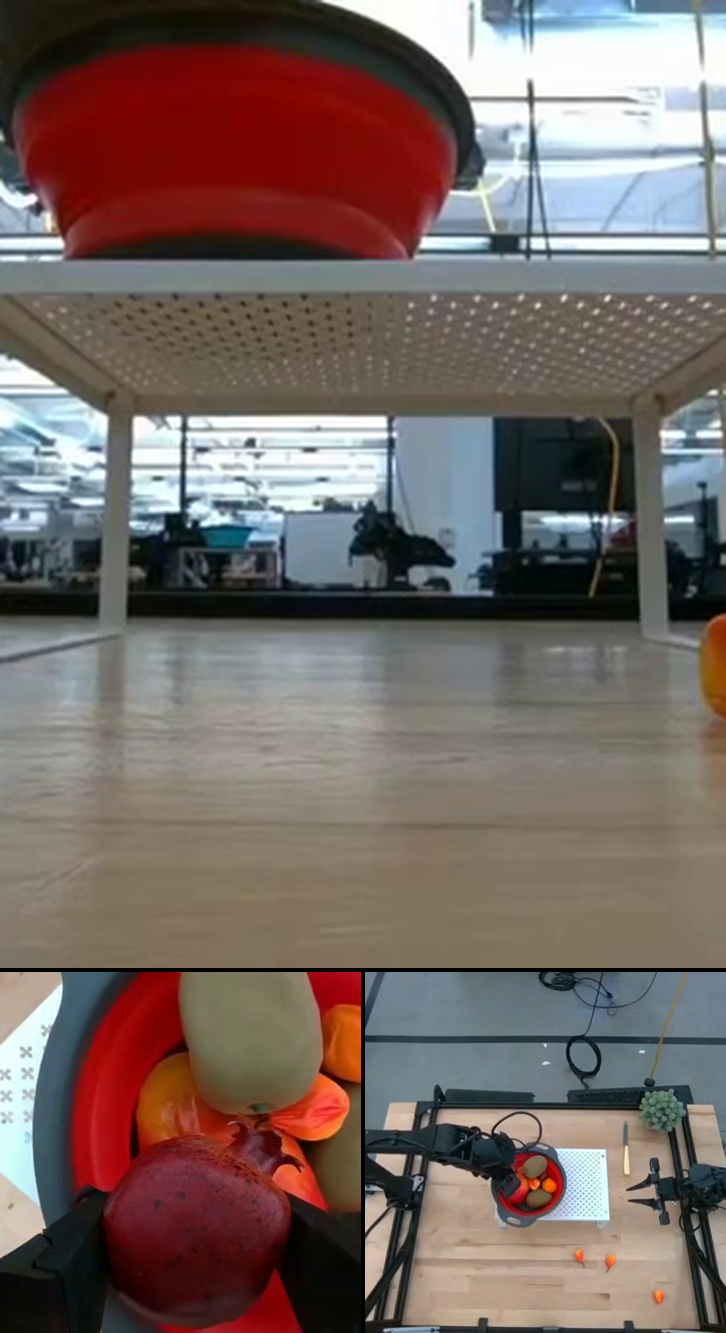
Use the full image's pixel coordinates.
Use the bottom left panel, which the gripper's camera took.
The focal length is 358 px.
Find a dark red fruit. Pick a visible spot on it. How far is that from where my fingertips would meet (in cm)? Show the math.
Where the fingertips would meet: at (191, 1200), depth: about 11.0 cm
Dark red fruit: at (196, 1225), depth: about 7.8 cm
Forward = object depth - fingertip depth = 7.8 - 11.0 = -3.2 cm
Right of the fingertips: about -0.2 cm
Down from the fingertips: about 0.0 cm
Straight-line distance = sqrt(forward^2 + right^2 + down^2) = sqrt((-3.2)^2 + (-0.2)^2 + 0.0^2) = 3.2 cm
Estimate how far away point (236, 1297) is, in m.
0.080
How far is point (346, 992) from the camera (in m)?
0.164
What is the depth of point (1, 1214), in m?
0.306
